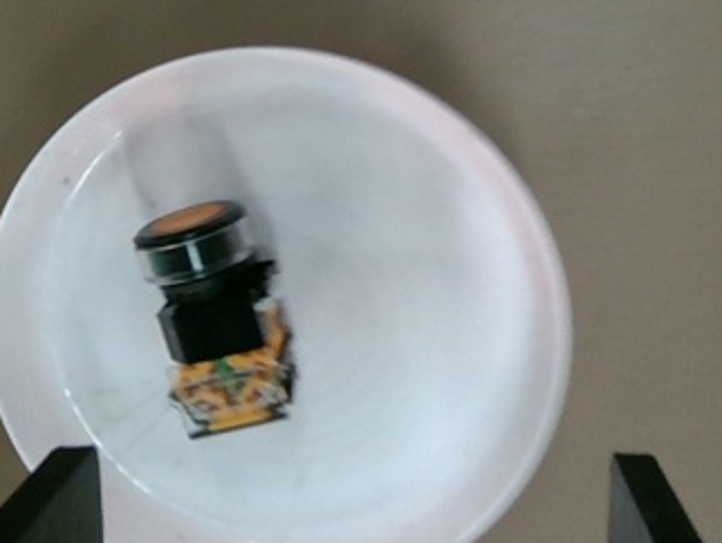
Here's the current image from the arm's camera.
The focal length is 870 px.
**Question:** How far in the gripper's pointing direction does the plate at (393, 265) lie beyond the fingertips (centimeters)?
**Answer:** 12.1 cm

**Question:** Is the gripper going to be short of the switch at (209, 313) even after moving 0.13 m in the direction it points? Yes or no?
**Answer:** No

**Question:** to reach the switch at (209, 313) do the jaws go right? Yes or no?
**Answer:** No

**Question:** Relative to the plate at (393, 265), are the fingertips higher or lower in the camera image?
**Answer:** Lower

